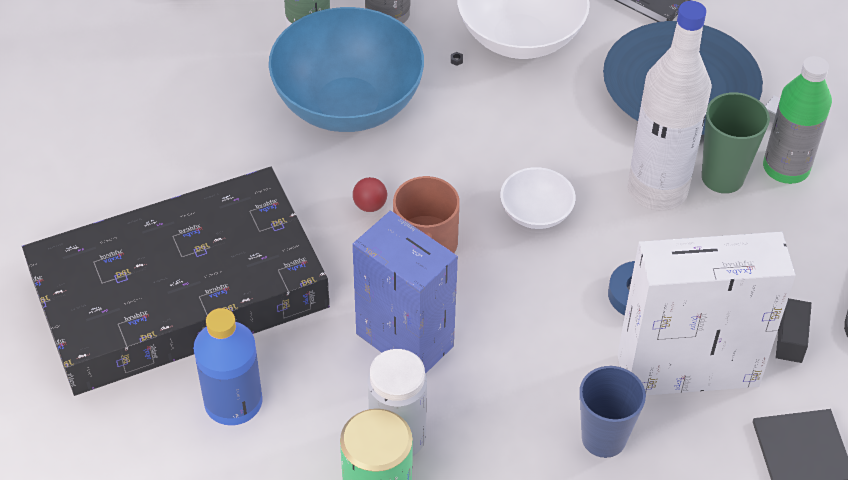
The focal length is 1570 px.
[INFO] camera range to the cup @ 732,140: 1.9 metres.
[INFO] depth to the bottle @ 228,369: 1.6 metres.
[INFO] the mug @ 430,208 z-depth: 1.9 metres.
[INFO] pixel 709,426 distance from viewpoint: 1.7 metres.
[INFO] the bowl @ 346,68 depth estimate: 2.1 metres.
[INFO] nearer of pixel 5,70 and pixel 701,349: Pixel 701,349.
